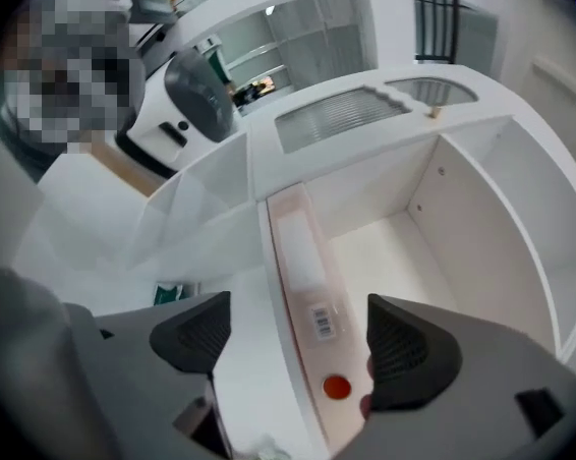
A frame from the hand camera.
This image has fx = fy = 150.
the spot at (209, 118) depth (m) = 0.572
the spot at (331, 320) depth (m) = 0.123
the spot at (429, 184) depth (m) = 0.220
